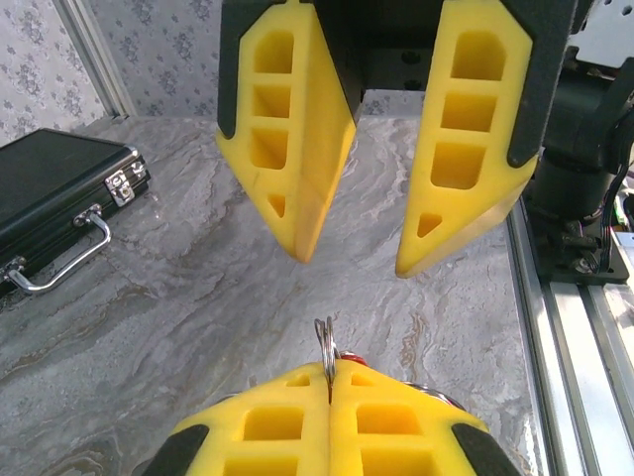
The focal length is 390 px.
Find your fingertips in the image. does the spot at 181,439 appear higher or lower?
lower
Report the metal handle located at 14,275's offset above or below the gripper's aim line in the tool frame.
12.4 cm down
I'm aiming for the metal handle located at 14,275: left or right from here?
left
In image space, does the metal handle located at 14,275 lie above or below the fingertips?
above
